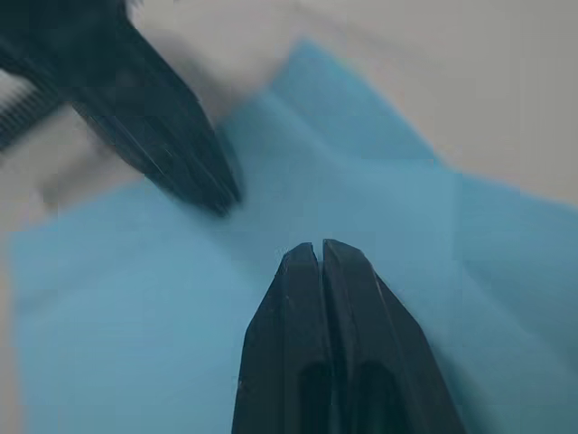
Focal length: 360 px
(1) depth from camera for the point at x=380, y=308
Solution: 6.6 cm
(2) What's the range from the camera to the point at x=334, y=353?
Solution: 6.3 cm
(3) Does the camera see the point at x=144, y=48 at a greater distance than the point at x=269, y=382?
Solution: Yes
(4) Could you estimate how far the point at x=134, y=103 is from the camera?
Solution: 10.9 cm
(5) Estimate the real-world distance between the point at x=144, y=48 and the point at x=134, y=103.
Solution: 1.8 cm
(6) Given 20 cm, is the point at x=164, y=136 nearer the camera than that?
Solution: Yes
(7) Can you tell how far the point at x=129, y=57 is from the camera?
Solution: 10.9 cm
